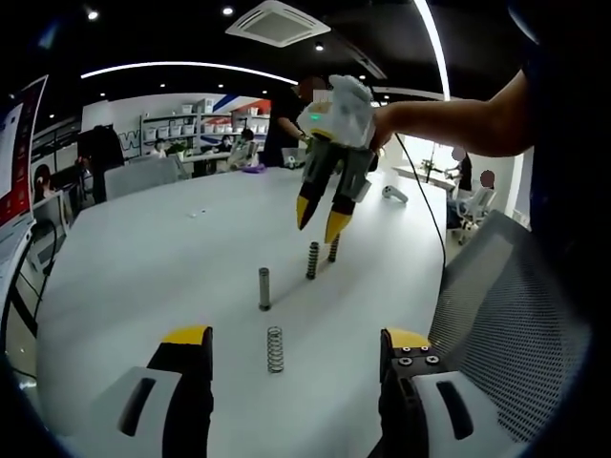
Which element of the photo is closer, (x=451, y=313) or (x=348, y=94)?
(x=348, y=94)

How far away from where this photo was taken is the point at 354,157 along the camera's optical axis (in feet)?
0.732

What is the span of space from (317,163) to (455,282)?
1.065 ft

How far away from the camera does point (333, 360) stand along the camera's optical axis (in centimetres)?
18.2

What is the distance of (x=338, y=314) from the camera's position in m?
0.243

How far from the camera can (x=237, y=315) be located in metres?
0.230

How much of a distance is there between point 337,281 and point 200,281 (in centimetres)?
21.2

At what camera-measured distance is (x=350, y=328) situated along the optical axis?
0.221 meters

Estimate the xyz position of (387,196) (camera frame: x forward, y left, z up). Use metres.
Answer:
(0.864, -0.404, 0.193)

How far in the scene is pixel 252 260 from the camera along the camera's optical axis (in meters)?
0.343

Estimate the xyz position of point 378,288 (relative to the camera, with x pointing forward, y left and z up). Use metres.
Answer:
(0.292, -0.122, -0.080)

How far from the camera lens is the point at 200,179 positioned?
1.014 m

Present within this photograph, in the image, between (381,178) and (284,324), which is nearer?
(284,324)

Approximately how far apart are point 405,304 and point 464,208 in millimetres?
2965

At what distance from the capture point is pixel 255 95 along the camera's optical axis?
5128 mm

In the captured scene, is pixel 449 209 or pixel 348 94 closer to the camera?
pixel 348 94

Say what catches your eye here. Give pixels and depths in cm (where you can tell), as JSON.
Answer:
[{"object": "loose spring", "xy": [275, 350], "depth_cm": 18.7}, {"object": "mesh chair", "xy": [506, 305]}]

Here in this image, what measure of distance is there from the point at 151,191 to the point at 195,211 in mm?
532
